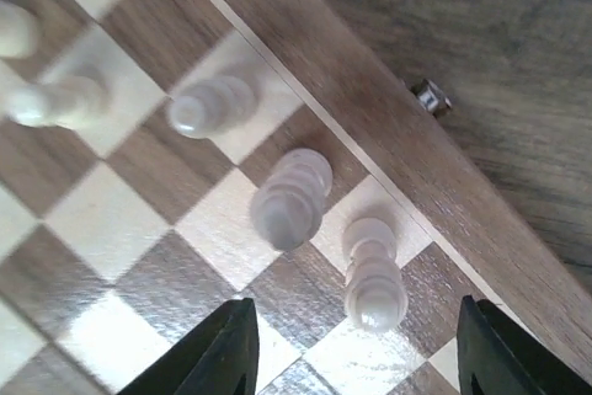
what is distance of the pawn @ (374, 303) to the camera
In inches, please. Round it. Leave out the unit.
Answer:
4
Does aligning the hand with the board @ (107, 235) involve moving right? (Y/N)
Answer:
N
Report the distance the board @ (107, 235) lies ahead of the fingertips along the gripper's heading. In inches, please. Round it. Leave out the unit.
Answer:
2
